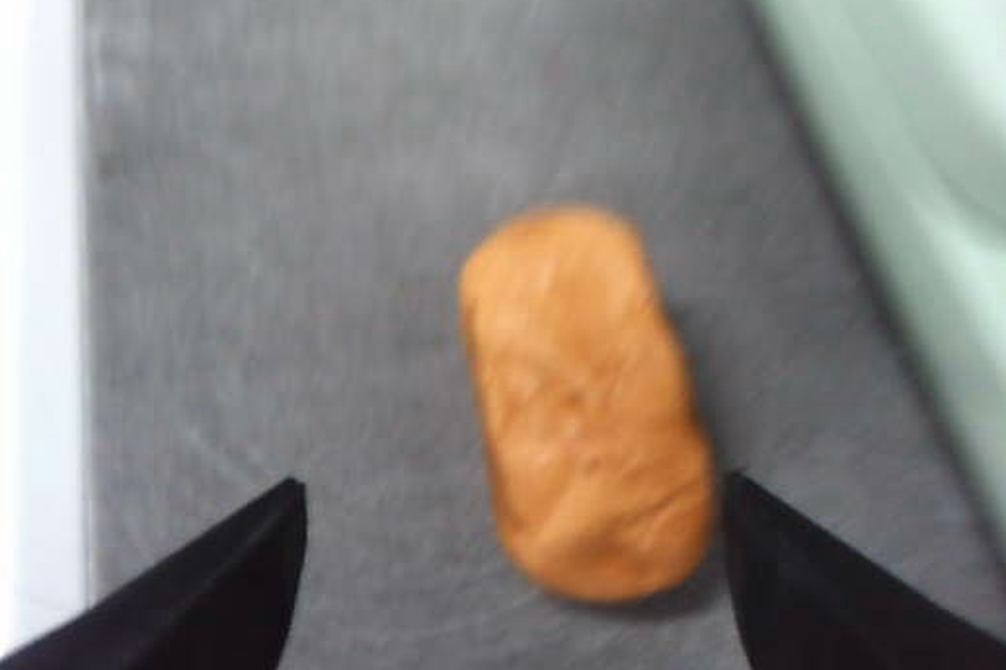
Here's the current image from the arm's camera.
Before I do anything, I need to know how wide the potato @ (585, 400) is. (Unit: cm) 4.5 centimeters.
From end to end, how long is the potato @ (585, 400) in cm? 8.8 centimeters.
